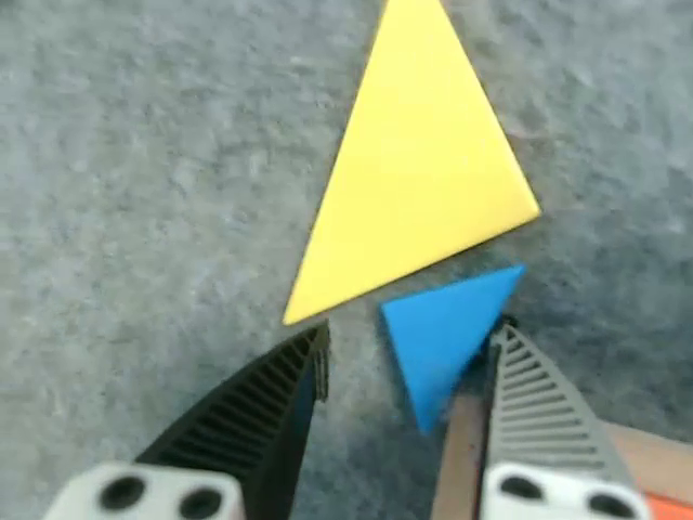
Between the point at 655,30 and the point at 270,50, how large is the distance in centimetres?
9.3

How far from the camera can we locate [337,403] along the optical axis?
0.138 m

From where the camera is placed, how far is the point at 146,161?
0.499 feet

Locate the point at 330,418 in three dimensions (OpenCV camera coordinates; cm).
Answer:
(-0.4, 4.4, 13.9)

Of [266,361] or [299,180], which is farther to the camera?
[299,180]

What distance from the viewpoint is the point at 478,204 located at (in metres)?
0.113

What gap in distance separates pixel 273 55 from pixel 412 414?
0.342ft

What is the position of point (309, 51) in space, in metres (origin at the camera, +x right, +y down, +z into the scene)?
(-0.010, -0.056, 0.131)

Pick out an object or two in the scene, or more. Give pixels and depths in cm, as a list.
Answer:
- small blue triangle (443, 330): 11.7 cm
- large yellow triangle (417, 173): 11.7 cm

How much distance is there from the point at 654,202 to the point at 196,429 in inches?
4.15

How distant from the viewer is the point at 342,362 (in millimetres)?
136

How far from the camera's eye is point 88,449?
0.172 metres

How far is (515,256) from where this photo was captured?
0.118 meters

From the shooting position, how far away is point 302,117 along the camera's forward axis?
0.438 ft

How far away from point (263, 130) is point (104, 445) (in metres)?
0.121

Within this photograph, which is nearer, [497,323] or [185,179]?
[497,323]

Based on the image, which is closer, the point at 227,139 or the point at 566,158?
the point at 566,158

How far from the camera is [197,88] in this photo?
0.471ft
